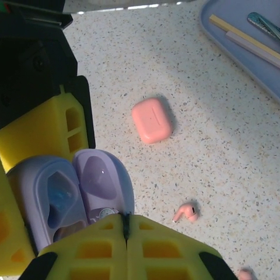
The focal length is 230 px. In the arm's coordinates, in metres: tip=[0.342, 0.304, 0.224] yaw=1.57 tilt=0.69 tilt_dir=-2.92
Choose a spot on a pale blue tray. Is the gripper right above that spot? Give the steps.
Pale blue tray: at (253, 65)
Going straight down, the gripper lands at: (155, 201)
Error right in the image ≈ 0.137 m
Error up in the image ≈ 0.174 m
Image right, in the arm's axes = (cos(yaw), sin(yaw)) = (cos(1.57), sin(1.57)) = (0.001, 1.000)
Image up, in the arm's axes = (-sin(yaw), cos(yaw)) = (-1.000, 0.001)
Move = error right * image right + error up * image up = 0.137 * (0.001, 1.000) + 0.174 * (-1.000, 0.001) = (-0.174, 0.137) m
Target = tip + move = (0.342, 0.304) + (-0.174, 0.137) = (0.168, 0.441) m
Distance to move = sqrt((-0.174)^2 + 0.137^2) = 0.221 m
Lined up (within 0.02 m)? 0.221 >= 0.02, so no
